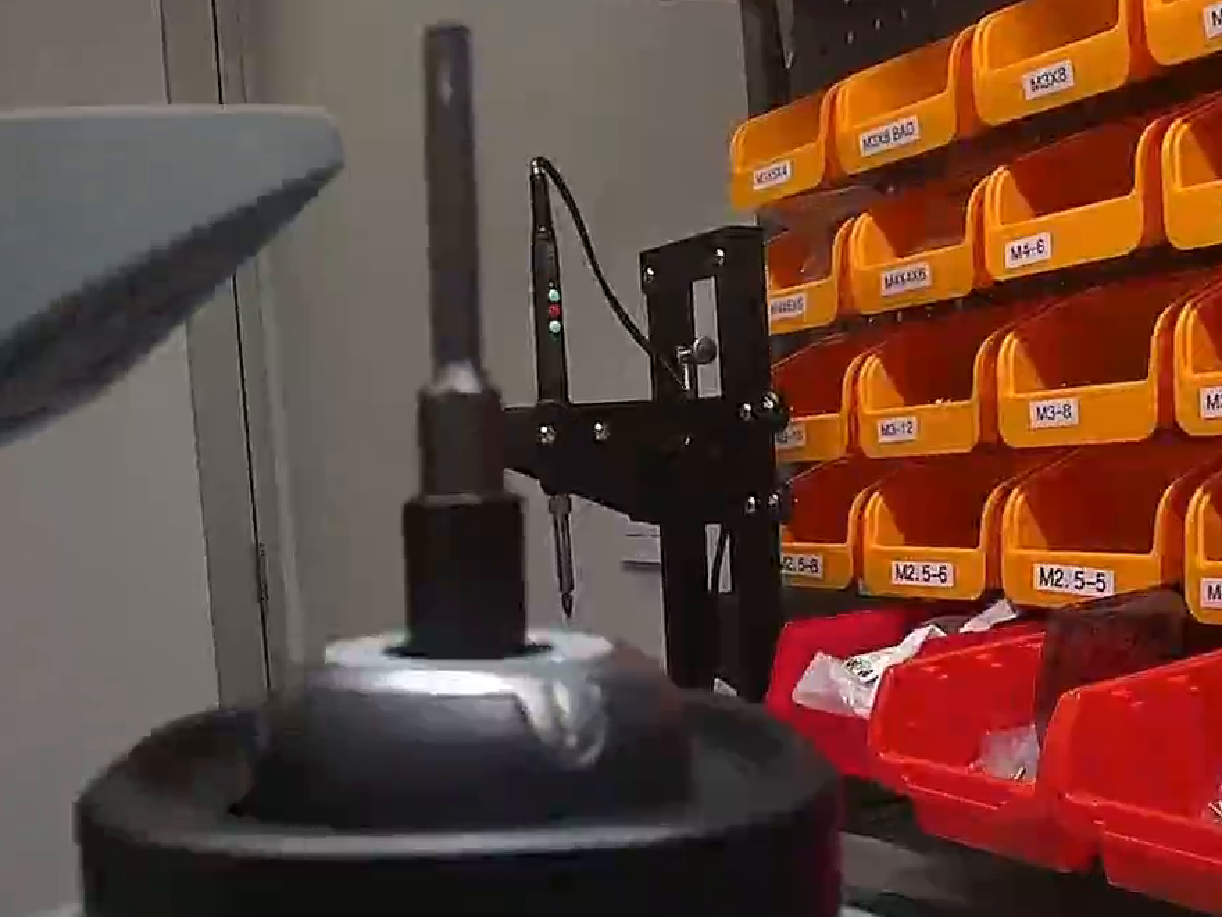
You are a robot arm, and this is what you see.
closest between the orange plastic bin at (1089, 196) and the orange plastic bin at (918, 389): the orange plastic bin at (1089, 196)
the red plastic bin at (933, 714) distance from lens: 57.5 centimeters
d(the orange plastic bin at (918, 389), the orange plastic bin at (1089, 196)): 14.5 centimeters
